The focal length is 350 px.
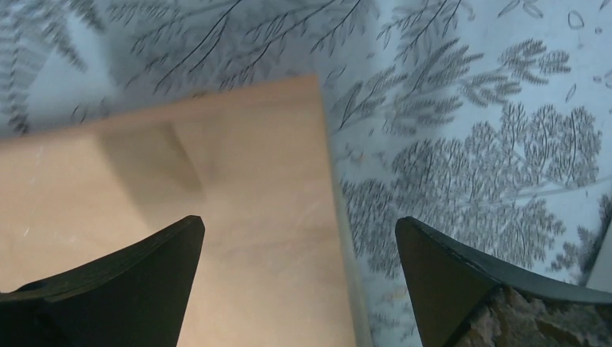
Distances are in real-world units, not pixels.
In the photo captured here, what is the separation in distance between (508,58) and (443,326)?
0.391ft

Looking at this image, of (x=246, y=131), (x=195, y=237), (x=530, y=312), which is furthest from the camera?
(x=246, y=131)

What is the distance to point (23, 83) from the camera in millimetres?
147

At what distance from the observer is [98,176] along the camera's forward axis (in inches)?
6.59

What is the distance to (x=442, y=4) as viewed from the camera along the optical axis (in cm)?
14.3

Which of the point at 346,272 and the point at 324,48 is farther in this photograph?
the point at 346,272

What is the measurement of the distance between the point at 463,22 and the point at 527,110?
5.4 centimetres

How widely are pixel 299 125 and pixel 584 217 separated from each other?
0.552 ft

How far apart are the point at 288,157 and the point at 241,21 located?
0.06 meters

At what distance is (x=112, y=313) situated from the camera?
7.8 centimetres

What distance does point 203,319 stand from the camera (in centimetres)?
21.1

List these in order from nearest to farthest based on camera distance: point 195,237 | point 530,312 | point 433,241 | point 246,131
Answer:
1. point 530,312
2. point 433,241
3. point 195,237
4. point 246,131

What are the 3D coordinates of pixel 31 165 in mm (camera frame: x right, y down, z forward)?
(-133, -4, 163)

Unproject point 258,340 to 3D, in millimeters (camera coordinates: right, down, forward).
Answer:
(-31, 109, 222)

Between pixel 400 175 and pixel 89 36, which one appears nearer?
pixel 89 36

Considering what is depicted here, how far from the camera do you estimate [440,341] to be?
10.4 cm

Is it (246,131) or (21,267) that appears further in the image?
(21,267)

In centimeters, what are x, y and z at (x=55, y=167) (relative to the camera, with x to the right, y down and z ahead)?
(-12.2, -0.3, 16.4)

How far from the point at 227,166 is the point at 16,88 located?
3.80 inches

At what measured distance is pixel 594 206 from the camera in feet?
0.62

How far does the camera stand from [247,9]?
0.14 metres

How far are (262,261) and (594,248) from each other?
0.20m

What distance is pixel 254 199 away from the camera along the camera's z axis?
0.580 ft
